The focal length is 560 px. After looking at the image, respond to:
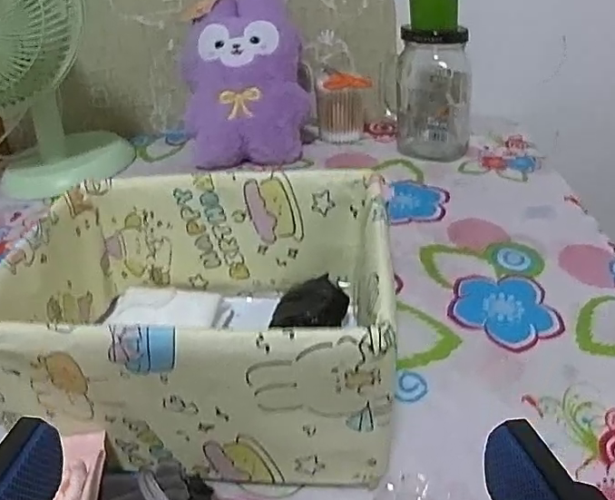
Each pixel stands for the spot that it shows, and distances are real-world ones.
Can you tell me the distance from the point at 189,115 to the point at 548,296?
41.7 cm

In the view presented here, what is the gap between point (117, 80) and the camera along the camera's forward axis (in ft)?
2.27

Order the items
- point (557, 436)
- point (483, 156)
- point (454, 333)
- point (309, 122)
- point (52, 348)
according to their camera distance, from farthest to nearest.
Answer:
point (309, 122)
point (483, 156)
point (454, 333)
point (557, 436)
point (52, 348)

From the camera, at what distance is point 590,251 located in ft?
1.37

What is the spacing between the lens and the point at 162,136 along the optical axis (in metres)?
0.71

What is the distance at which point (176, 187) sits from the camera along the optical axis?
333mm

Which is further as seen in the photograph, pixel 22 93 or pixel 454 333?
pixel 22 93

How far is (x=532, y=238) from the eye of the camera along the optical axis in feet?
1.43

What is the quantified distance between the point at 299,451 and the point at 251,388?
1.67 inches

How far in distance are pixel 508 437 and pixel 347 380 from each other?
10.8 centimetres

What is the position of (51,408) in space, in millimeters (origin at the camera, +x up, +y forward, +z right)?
(-72, 229, -117)

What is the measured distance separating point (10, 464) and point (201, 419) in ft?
0.47

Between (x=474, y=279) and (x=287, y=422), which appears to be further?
(x=474, y=279)

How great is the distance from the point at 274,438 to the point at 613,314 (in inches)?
10.22

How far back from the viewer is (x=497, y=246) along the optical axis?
16.88 inches

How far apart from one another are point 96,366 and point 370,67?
1.869ft

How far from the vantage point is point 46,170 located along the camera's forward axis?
589 mm

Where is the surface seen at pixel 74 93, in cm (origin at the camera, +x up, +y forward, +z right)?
(21.7, 69.9, -31.6)

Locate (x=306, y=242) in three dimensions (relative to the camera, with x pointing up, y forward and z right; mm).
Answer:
(4, 342, -1)

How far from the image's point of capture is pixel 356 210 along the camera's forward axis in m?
0.33

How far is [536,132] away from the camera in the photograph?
71.0 centimetres

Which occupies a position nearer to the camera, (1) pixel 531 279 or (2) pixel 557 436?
(2) pixel 557 436

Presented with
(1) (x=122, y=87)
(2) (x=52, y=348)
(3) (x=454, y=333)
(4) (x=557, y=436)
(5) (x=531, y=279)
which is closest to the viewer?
(2) (x=52, y=348)
